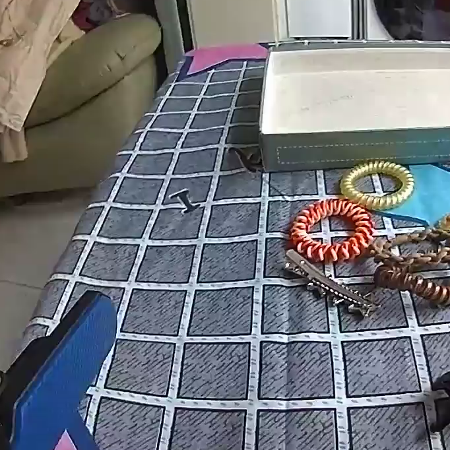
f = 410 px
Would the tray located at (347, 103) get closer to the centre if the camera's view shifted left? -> no
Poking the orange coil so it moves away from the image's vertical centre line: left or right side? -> left
